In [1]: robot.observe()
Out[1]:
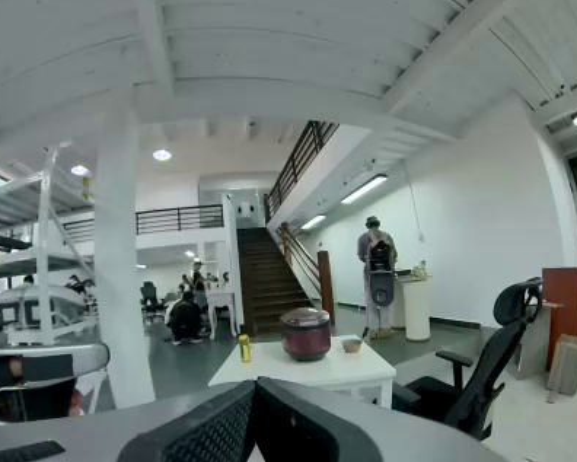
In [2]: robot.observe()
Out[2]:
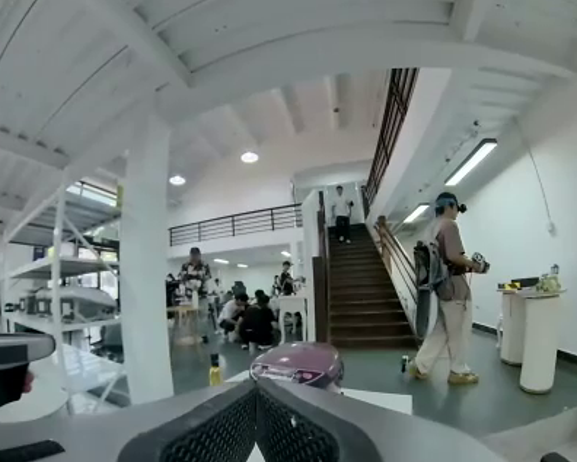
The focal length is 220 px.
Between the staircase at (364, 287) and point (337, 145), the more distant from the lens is point (337, 145).
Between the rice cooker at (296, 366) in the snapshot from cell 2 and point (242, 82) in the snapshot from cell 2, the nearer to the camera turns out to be the rice cooker at (296, 366) in the snapshot from cell 2.
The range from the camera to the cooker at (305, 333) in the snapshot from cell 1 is 3.1 feet.
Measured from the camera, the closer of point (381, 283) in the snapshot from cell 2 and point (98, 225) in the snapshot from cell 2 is point (98, 225) in the snapshot from cell 2.
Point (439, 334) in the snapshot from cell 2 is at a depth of 5.5 feet.
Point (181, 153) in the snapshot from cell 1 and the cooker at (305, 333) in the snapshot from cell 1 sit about 27.6 feet from each other.
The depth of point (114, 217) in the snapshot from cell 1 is 4.0 feet.
